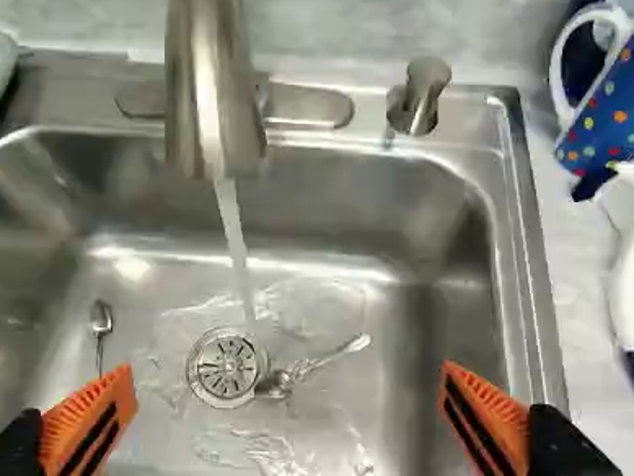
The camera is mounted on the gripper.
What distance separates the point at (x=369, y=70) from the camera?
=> around 480 mm
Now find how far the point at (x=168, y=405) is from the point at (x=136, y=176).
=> around 300 mm
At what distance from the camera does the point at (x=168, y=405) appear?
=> around 487 mm
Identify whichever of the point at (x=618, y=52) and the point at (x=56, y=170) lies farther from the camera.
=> the point at (x=56, y=170)
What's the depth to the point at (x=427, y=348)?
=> around 469 mm
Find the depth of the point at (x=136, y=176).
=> around 473 mm
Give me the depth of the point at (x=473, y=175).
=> around 420 mm
